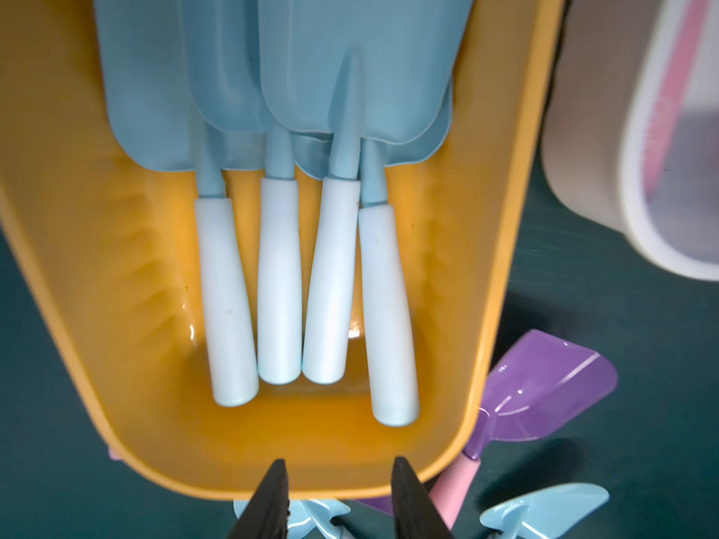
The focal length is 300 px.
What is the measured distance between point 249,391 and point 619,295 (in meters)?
0.226

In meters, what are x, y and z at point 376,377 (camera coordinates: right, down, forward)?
(0.008, 0.052, 0.152)

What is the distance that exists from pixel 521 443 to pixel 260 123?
0.269m

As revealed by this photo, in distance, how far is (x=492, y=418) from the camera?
0.700ft

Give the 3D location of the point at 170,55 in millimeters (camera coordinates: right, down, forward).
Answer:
(-78, -82, 122)

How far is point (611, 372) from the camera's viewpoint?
17.8cm

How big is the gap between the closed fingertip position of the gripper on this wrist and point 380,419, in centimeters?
7.0

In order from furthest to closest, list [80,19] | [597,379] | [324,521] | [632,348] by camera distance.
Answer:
[324,521], [632,348], [597,379], [80,19]

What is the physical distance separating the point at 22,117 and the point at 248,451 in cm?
16.3

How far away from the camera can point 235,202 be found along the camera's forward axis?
6.16 inches

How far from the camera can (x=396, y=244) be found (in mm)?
149

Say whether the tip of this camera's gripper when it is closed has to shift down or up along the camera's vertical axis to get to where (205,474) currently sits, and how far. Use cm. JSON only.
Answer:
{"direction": "down", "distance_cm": 4.4}

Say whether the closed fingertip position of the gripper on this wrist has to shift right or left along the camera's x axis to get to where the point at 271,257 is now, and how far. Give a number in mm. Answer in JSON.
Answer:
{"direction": "left", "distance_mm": 38}

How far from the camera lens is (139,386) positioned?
0.140 meters

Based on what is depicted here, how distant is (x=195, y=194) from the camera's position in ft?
0.506

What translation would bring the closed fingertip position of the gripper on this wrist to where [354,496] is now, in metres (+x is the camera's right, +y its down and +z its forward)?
(0.003, 0.052, 0.054)

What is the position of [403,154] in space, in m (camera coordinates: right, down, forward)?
(0.020, -0.051, 0.147)

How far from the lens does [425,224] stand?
0.531 feet

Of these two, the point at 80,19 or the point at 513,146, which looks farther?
the point at 80,19

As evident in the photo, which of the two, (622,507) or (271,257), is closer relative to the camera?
(271,257)

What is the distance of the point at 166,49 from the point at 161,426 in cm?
16.3

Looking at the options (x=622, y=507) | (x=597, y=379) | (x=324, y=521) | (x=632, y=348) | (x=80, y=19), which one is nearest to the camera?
(x=80, y=19)

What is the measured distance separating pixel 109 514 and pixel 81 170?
0.296 m

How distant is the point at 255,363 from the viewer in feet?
0.545

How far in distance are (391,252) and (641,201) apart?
8.8 cm

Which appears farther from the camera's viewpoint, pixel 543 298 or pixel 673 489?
pixel 673 489

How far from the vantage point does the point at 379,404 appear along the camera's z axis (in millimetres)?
154
